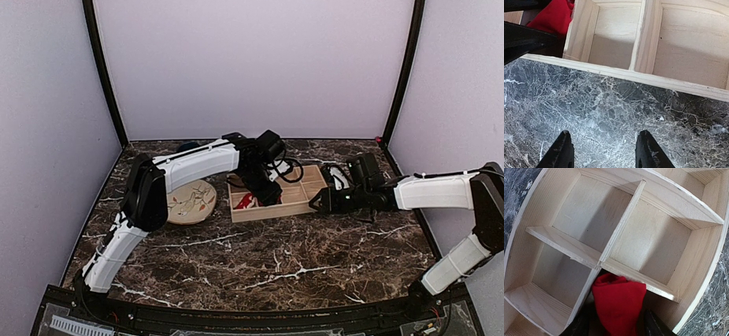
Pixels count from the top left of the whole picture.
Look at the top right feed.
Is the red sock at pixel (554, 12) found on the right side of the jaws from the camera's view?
No

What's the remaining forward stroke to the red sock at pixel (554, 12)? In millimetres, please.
119 mm

